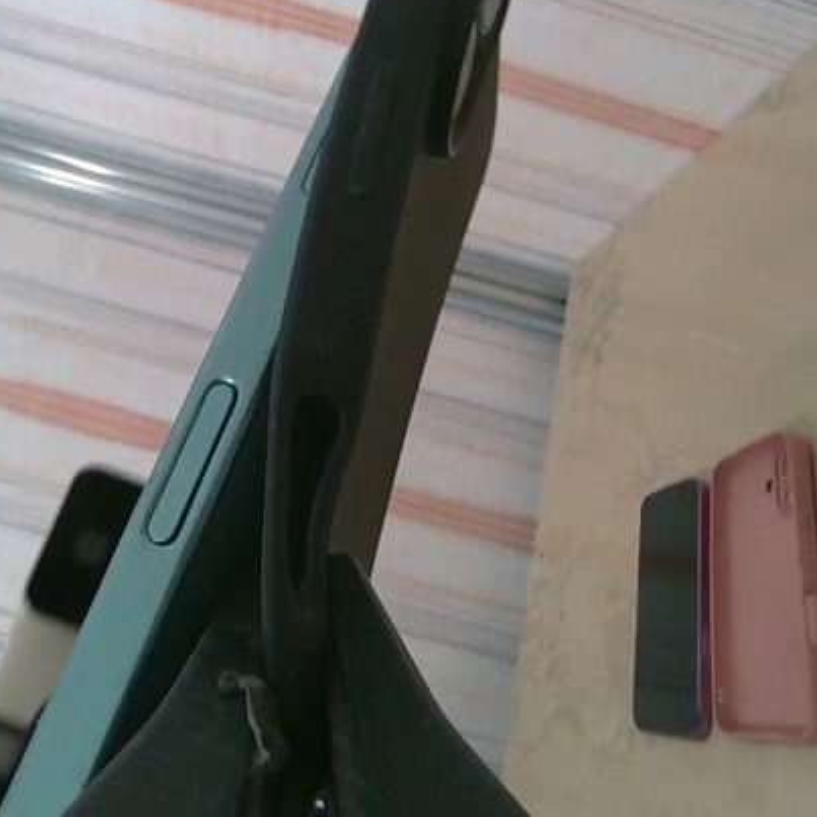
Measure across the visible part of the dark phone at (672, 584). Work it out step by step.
Actual span ≈ 14.5 cm
Endpoints: (672, 485), (672, 734)
Span in pixels = 734 − 485 = 249 px
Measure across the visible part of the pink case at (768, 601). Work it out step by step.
Actual span ≈ 15.0 cm
Endpoints: (761, 441), (775, 741)
Span in pixels = √((775 − 761)² + (741 − 441)²) = 300 px
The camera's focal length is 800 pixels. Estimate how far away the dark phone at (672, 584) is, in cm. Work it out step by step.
Depth = focal length × actual span / span in pixels = 800 × 14.5 / 249 = 46.6 cm
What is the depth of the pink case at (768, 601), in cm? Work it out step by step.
Depth = focal length × actual span / span in pixels = 800 × 15.0 / 300 = 40.0 cm
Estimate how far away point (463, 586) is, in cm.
78.0
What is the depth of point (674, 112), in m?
0.593
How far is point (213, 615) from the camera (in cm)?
8.6
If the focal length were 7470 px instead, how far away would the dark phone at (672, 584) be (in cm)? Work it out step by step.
Depth = focal length × actual span / span in pixels = 7470 × 14.5 / 249 = 435.0 cm
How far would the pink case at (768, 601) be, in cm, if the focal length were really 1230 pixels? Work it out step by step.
Depth = focal length × actual span / span in pixels = 1230 × 15.0 / 300 = 61.5 cm
